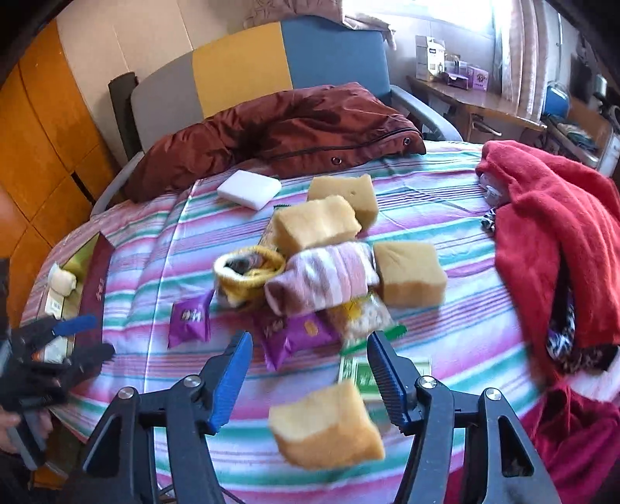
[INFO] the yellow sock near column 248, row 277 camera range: 195mm
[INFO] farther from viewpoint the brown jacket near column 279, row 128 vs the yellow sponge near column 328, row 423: the brown jacket
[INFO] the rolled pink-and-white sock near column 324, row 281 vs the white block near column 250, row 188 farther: the white block
